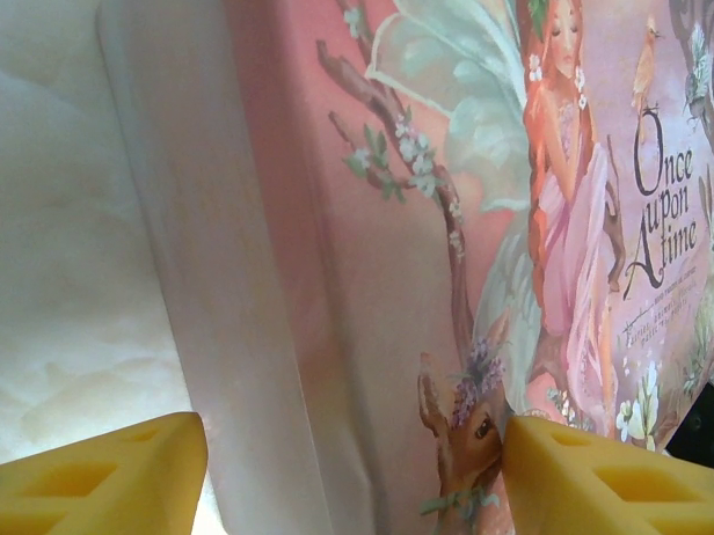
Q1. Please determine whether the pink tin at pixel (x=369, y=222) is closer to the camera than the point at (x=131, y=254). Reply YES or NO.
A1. YES

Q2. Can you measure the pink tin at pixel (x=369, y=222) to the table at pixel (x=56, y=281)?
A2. About 9.0 centimetres apart.

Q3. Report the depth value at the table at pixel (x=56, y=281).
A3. About 11.3 centimetres.

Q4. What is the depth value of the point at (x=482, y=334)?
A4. Close to 8.6 centimetres.

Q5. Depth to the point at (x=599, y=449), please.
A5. Close to 7.5 centimetres.

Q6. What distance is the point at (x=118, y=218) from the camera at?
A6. Somewhere near 12.2 centimetres.

